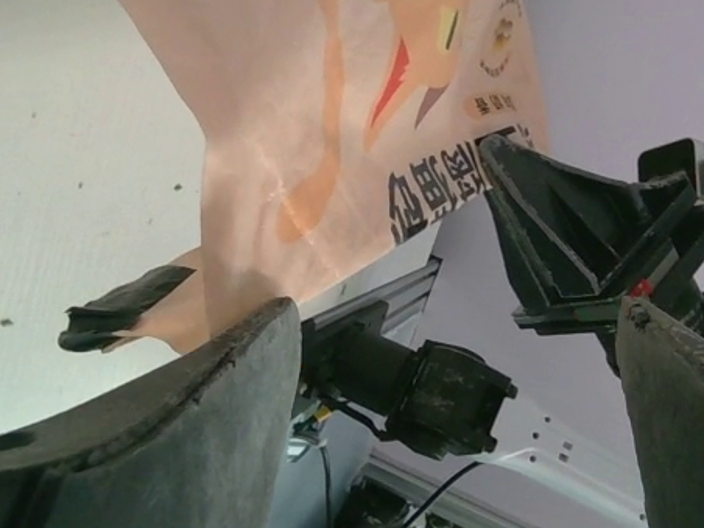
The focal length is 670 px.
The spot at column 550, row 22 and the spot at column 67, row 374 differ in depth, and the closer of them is the spot at column 67, row 374.
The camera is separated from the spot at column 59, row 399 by thirty centimetres.
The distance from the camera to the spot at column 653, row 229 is thirty centimetres.
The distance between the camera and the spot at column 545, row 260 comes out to twenty-nine centimetres.
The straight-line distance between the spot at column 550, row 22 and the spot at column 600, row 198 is fifty-seven centimetres.
